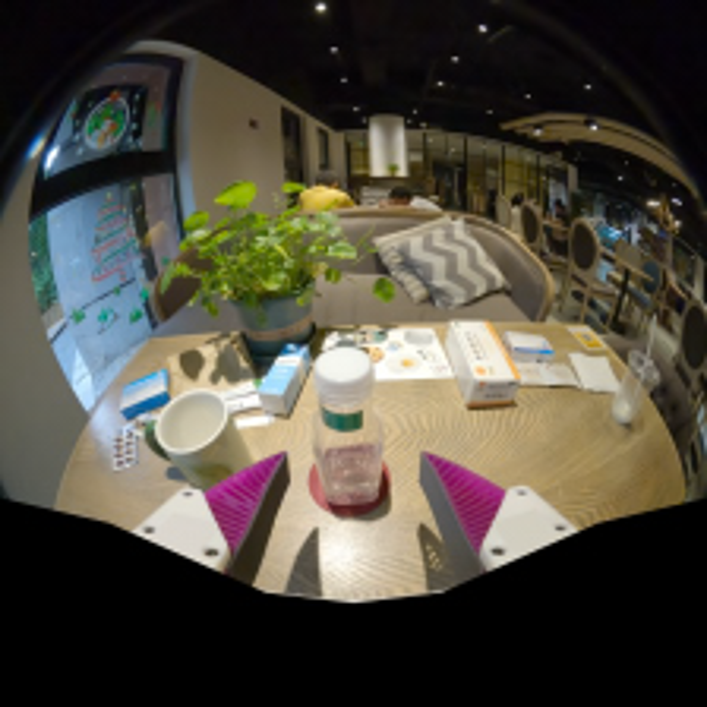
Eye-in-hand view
farther item, the point at (339, 572) vs the point at (541, 351):
the point at (541, 351)
camera-nearest of the point at (475, 497) and the point at (143, 285):
the point at (475, 497)
the point at (560, 206)/the point at (522, 222) closer to camera:
the point at (522, 222)
Euclidean the point at (560, 206)–the point at (339, 572):
446.9 centimeters
the point at (367, 415) z-depth:
19.4 centimeters
distance between the point at (143, 285) and the point at (522, 222):
329.2 centimeters
